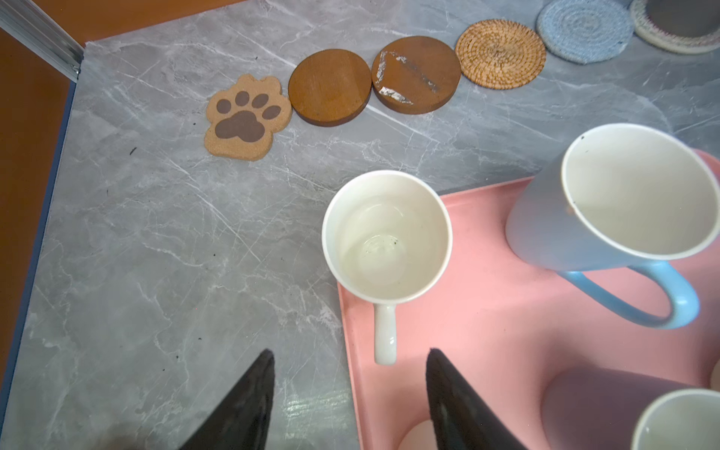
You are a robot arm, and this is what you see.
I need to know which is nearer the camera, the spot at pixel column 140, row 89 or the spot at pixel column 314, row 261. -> The spot at pixel column 314, row 261.
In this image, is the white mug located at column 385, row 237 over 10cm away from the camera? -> Yes.
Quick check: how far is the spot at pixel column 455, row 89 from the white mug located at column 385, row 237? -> Approx. 19.3cm.
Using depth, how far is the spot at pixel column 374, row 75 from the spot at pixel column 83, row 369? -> Approx. 44.3cm.
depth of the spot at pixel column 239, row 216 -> Approx. 29.3cm.
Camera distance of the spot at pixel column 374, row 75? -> Approx. 32.0cm.
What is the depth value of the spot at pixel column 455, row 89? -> Approx. 30.2cm.
